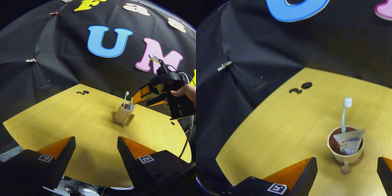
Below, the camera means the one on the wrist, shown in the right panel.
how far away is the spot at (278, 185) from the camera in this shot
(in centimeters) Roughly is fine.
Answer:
~8cm.
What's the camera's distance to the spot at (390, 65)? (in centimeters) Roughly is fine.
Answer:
~29cm.
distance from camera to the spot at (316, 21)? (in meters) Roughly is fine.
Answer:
~0.34m.
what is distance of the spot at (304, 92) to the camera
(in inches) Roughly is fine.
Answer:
~22in.
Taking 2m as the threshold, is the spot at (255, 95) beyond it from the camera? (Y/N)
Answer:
N.
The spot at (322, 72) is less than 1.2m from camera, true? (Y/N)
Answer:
Y.
